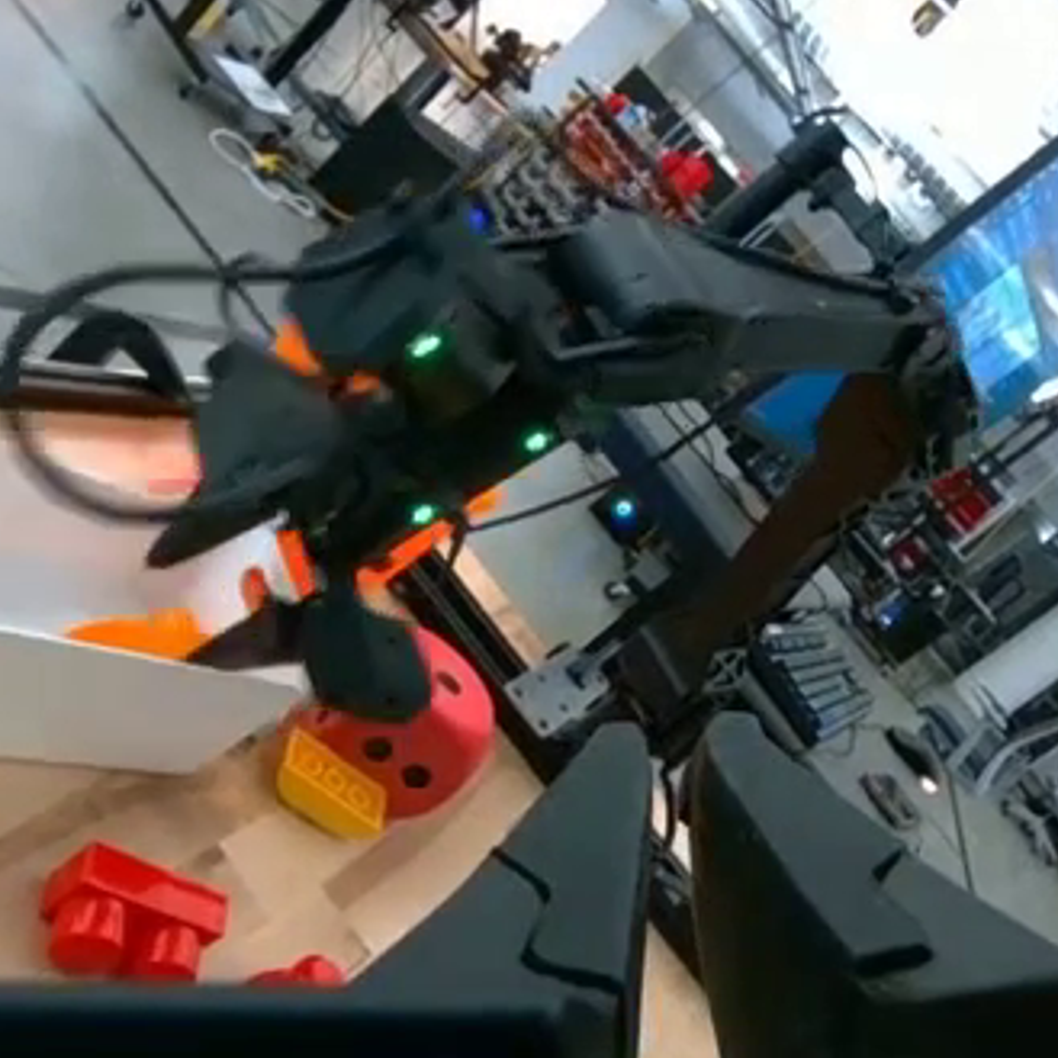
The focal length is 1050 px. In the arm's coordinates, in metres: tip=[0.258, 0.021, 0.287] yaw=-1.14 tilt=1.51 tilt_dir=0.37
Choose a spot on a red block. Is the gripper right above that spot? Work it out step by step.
Red block: pixel (133, 918)
Spot straight below the gripper: left of the image
Gap right in the image ≈ 0.040 m
Gap up in the image ≈ 0.212 m
Image right, in the arm's axes = (cos(yaw), sin(yaw)) = (cos(-1.14), sin(-1.14)) = (0.418, -0.909)
Image up, in the arm's axes = (-sin(yaw), cos(yaw)) = (0.909, 0.418)
Move = gap right * image right + gap up * image up = 0.040 * (0.418, -0.909) + 0.212 * (0.909, 0.418) = (0.209, 0.052) m
Target = tip + move = (0.258, 0.021) + (0.209, 0.052) = (0.467, 0.073) m
Distance to move = sqrt(0.209^2 + 0.052^2) = 0.215 m
Lined up (within 0.02 m)? 0.215 >= 0.02, so no
